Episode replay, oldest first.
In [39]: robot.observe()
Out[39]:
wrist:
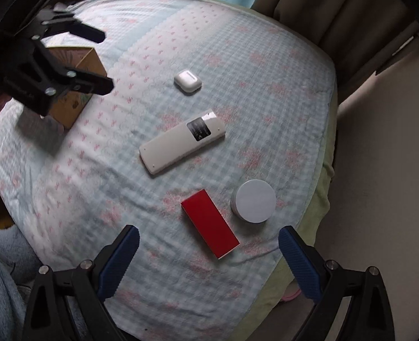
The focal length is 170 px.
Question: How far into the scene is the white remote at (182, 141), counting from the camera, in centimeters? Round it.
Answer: 30 centimeters.

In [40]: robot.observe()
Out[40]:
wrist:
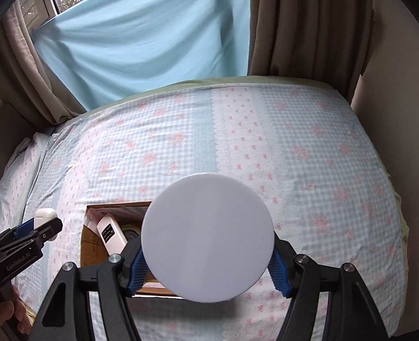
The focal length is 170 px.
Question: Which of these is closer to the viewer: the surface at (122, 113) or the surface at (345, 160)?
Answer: The surface at (345, 160).

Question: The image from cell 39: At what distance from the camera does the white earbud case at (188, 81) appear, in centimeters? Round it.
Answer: 32 centimeters.

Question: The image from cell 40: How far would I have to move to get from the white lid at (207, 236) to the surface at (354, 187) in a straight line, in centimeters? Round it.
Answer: 48 centimeters.

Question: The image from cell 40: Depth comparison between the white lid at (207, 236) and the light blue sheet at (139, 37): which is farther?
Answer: The light blue sheet.

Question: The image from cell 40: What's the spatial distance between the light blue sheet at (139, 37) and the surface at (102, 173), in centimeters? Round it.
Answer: 70 centimeters.

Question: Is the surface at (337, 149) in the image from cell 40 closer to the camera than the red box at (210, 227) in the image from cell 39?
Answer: No.

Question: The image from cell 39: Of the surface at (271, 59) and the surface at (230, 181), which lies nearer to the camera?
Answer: The surface at (230, 181).

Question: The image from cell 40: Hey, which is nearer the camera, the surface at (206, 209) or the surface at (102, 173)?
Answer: The surface at (206, 209).

